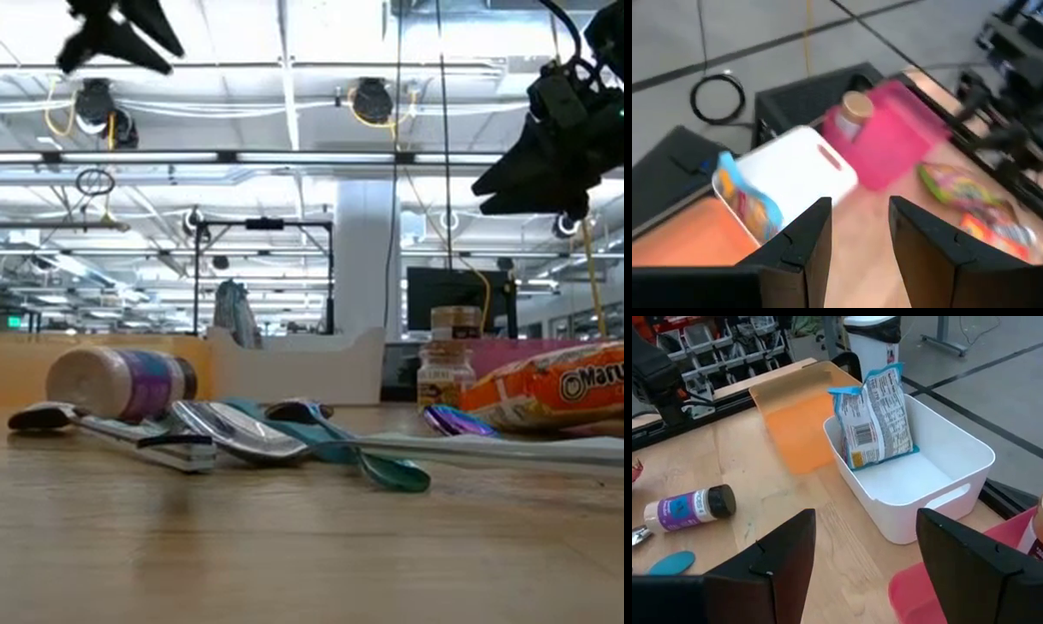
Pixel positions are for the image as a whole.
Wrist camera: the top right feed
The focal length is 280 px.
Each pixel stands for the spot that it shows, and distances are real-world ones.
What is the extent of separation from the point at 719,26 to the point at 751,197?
2114 millimetres

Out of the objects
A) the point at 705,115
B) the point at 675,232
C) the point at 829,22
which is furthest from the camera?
the point at 829,22

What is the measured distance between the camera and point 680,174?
32.02 inches

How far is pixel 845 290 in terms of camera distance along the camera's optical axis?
0.430m

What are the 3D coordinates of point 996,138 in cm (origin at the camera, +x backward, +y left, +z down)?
(-39.2, -22.3, -2.2)

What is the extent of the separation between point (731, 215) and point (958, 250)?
0.382 meters

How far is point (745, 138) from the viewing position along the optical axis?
61.03 inches

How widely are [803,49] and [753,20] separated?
472 millimetres

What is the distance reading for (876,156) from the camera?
611mm

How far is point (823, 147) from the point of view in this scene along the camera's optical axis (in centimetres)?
49.2

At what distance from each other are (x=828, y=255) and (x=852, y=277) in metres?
0.395

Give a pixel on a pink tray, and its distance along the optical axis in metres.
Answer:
[900, 136], 0.671 metres

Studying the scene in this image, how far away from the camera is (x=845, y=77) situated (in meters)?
1.194

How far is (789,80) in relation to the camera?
6.326 feet

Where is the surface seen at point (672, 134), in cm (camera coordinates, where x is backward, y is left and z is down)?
(-87.6, 52.9, -6.2)

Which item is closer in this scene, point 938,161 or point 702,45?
point 938,161

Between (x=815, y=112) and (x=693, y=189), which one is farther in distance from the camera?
(x=815, y=112)

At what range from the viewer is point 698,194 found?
0.424m
